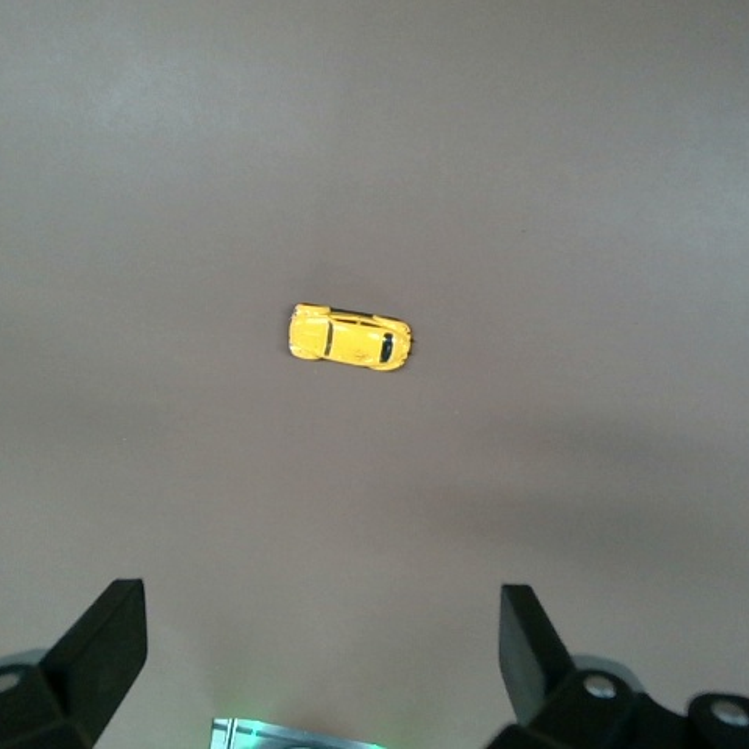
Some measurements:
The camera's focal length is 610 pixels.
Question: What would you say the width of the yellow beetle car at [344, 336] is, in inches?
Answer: 1.7 inches

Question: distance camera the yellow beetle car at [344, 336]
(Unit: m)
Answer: 0.508 metres

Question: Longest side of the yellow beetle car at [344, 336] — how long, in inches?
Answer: 4.1 inches

